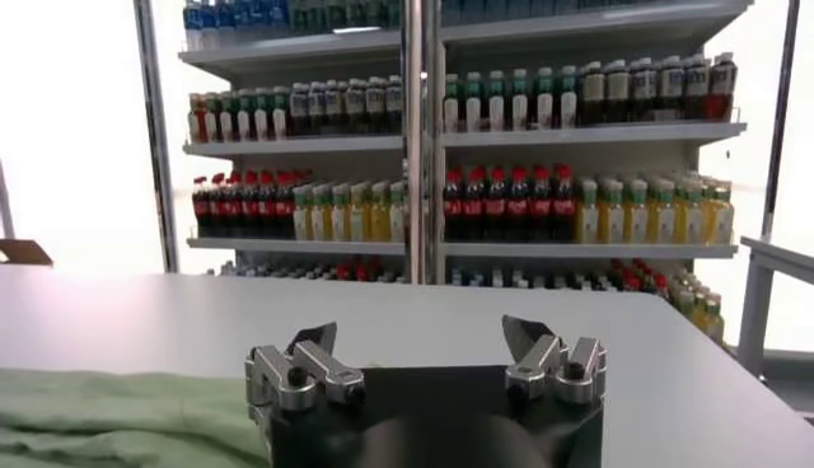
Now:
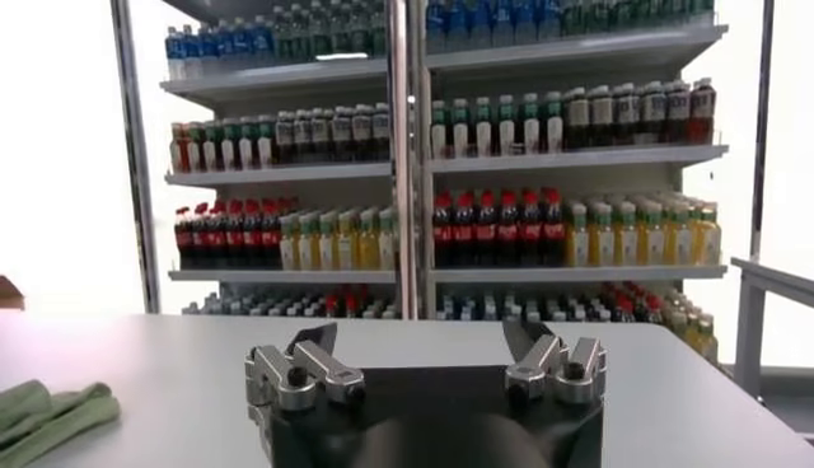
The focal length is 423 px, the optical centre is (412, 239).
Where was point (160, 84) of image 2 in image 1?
[179, 55]
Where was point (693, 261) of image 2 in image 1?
[704, 240]
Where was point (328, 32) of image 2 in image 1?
[343, 3]
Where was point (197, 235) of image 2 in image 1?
[214, 204]
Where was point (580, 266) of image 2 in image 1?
[589, 243]
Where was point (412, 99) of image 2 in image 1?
[425, 73]
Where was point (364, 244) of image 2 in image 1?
[375, 216]
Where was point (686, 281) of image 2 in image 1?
[696, 261]
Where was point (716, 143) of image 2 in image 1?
[734, 120]
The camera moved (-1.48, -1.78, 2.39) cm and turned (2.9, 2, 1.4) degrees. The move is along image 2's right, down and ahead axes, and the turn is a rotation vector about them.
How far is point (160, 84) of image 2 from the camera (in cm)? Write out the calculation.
Match in image 1: (179, 55)
Lens distortion: small
Corrected for the turn = (179, 55) rotated by (-2.9, -2, -1.4) degrees = (160, 82)
Parallax in y = 82 - 84 = -2 px, too small to triangulate
Depth ≈ 153.0 cm
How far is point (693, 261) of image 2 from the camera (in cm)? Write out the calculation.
Match in image 1: (704, 240)
Lens distortion: small
Corrected for the turn = (704, 240) rotated by (-2.9, -2, -1.4) degrees = (683, 254)
Parallax in x = 683 - 693 = -10 px
Pixels from centre = 683 - 412 = 271 px
Depth = (focal length * move right - pixels from centre * move ahead) / parallax = (423 * (-1.48) - 271 * 2.39) / (-10) = (-626.04 - 647.69) / (-10) = -1273.73 / (-10) = 127.4 cm
